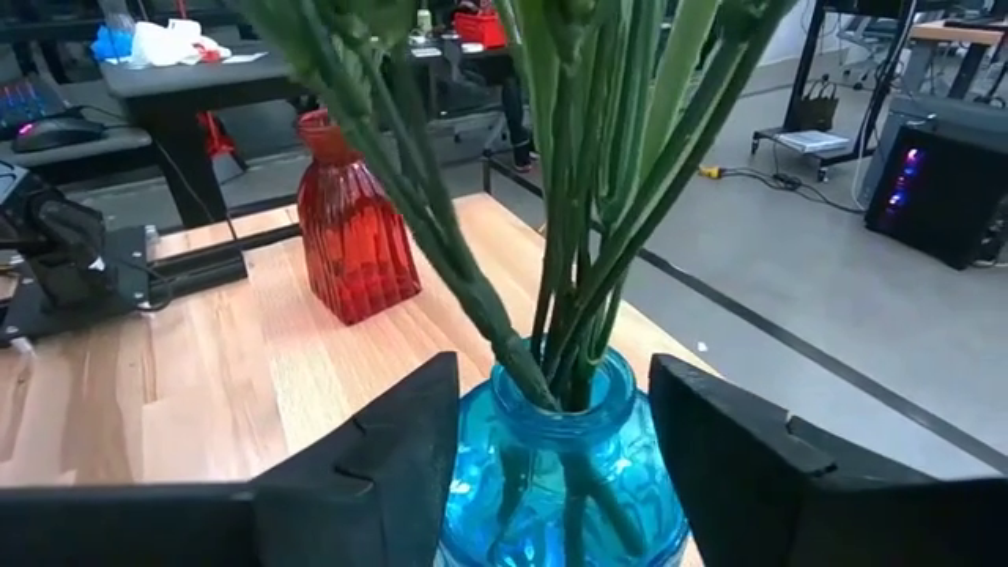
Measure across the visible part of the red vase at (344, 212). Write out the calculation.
Actual span ≈ 11.5 cm
Endpoints: (316, 110), (373, 313)
Span in the image = √((373 - 316)² + (313 - 110)²) = 211 px
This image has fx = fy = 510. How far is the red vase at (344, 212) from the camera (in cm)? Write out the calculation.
Distance from the camera = focal length · actual span / span in the image = 510 · 11.5 / 211 = 27.8 cm
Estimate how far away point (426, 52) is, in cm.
220.7
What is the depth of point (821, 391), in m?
1.652
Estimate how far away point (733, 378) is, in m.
1.713
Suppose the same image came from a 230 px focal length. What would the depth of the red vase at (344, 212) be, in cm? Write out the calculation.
Distance from the camera = focal length · actual span / span in the image = 230 · 11.5 / 211 = 12.5 cm
